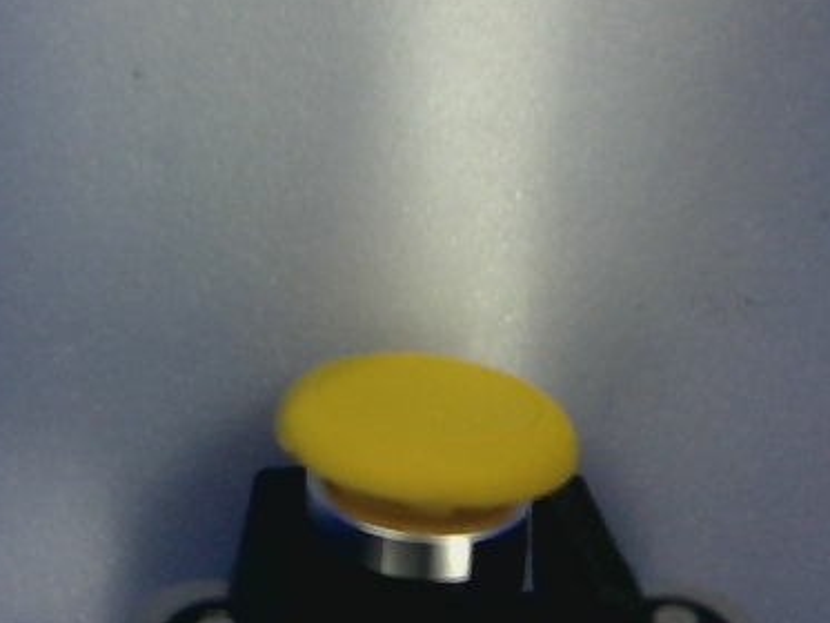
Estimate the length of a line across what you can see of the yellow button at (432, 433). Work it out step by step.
Physical size ≈ 4.1 cm
Edges: (288, 394), (573, 472)
Size in the image = √((573 − 288)² + (472 − 394)²) = 295 px
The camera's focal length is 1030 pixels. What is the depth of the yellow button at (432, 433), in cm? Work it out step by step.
Depth = focal length × physical size ÷ size in the image = 1030 × 4.1 ÷ 295 = 14.3 cm
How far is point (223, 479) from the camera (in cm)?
16.0
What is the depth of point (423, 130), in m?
0.153
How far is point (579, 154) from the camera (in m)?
0.154
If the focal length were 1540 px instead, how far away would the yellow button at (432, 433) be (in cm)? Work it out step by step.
Depth = focal length × physical size ÷ size in the image = 1540 × 4.1 ÷ 295 = 21.4 cm
